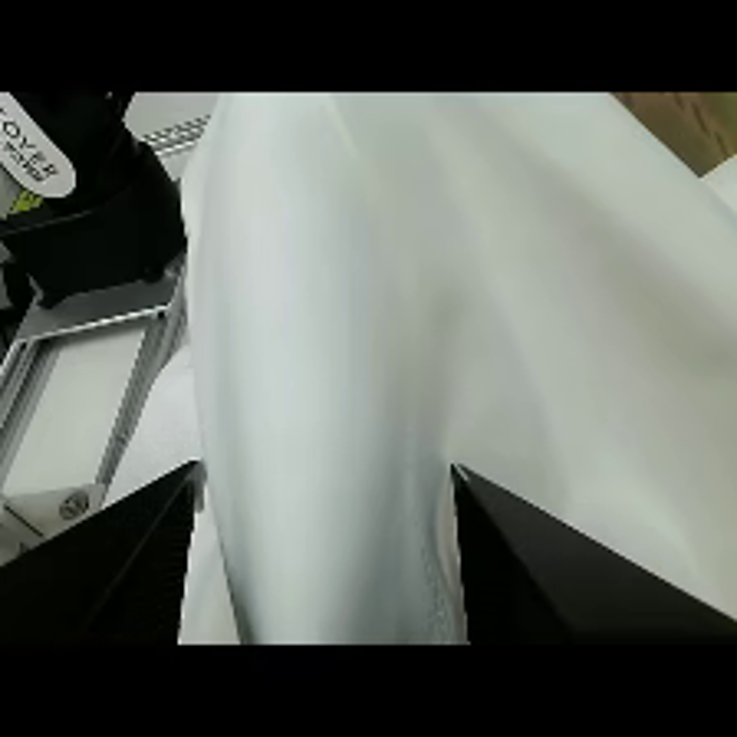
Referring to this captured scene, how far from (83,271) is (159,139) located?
0.944 ft

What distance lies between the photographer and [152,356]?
0.59 metres

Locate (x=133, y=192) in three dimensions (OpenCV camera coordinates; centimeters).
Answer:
(-14.9, -17.2, 60.1)

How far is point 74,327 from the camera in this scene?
646mm

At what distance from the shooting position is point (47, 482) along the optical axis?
0.56 m

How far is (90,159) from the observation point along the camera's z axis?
57.4 cm

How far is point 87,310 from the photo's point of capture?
0.65 metres

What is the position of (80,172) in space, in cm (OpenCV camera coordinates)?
(-18.2, -17.8, 57.3)

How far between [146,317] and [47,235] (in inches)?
3.99

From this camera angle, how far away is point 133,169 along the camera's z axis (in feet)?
1.97

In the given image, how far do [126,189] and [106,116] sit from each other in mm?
54

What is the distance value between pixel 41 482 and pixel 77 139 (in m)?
0.26

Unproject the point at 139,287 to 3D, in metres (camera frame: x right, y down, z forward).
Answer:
(-0.154, -0.102, 0.641)

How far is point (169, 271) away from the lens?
64.2 centimetres

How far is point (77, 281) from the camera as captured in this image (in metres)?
0.65

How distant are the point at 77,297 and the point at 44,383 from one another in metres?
0.08

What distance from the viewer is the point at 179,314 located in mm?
621

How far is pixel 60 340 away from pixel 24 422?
9.1 cm
